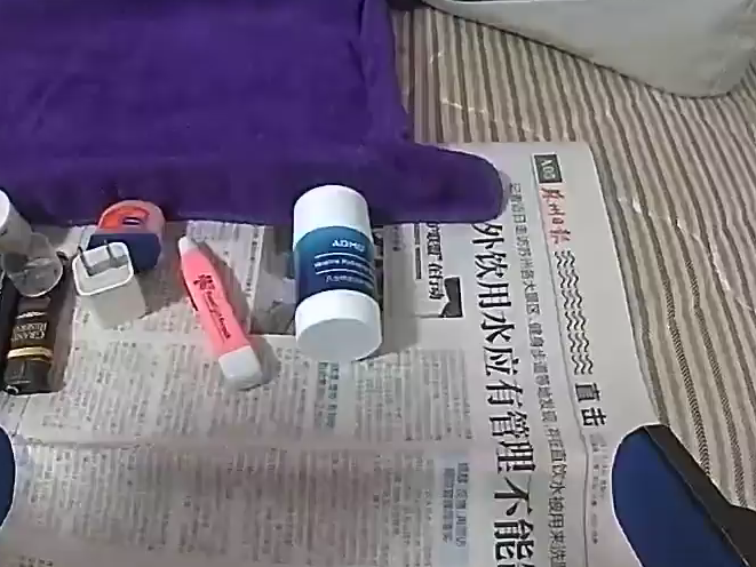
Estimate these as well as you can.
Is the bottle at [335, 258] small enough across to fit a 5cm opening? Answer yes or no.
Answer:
yes
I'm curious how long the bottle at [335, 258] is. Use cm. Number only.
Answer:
8.1
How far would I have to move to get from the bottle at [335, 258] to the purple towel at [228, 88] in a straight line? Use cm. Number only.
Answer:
17.5
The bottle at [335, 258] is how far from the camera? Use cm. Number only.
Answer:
29.7
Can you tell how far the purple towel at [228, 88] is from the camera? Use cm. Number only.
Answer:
42.8
